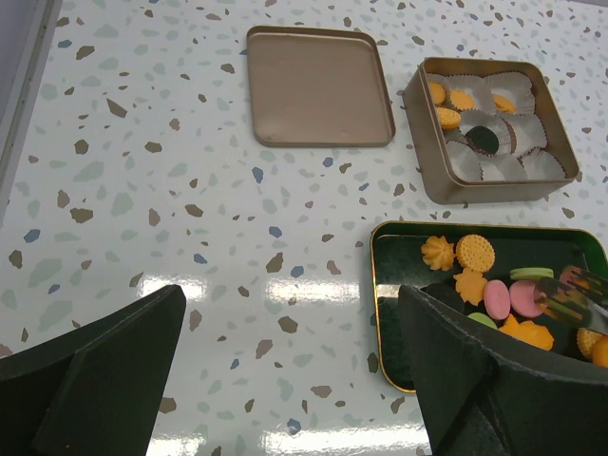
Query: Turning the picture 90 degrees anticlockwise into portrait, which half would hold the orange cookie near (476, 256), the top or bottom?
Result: top
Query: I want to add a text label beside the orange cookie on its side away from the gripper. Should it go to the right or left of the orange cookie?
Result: right
